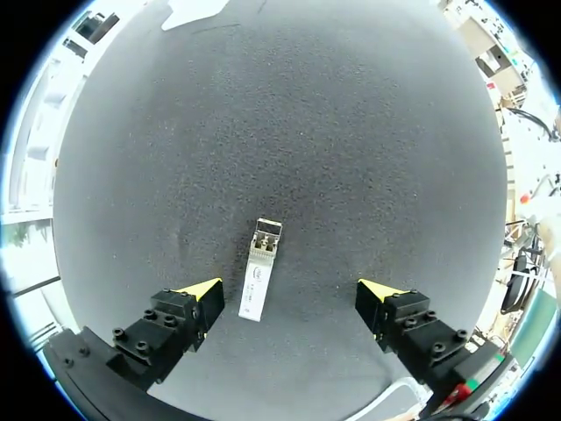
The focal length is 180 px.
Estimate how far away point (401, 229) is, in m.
0.100
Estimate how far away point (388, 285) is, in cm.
10.1
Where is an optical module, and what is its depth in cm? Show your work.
Location: (259, 281)
Opposite edges: (246, 266), (271, 272)
Size in pixels = sqrt((271 - 246)^2 + (272 - 266)^2) = 26 px
Physical size: about 1.4 cm
Depth = focal length * physical size / size in pixels = 180 * 1.4 / 26 = 9.7 cm
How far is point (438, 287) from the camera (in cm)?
10.1
